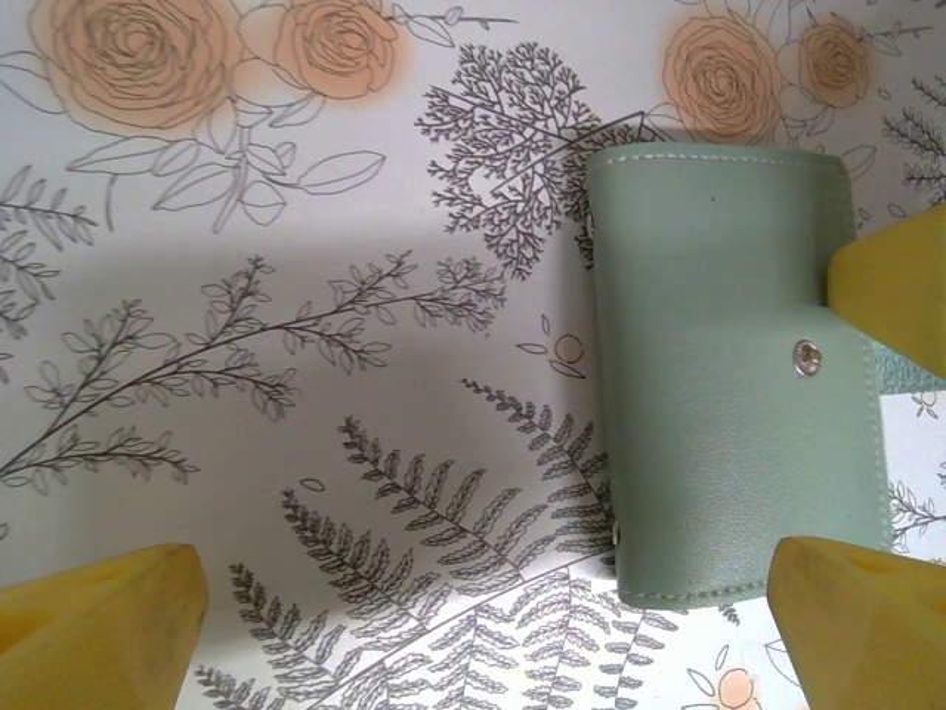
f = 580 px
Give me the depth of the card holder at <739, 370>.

Somewhere near 13.3 centimetres.

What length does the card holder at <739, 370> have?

My estimate is 10.4 centimetres.

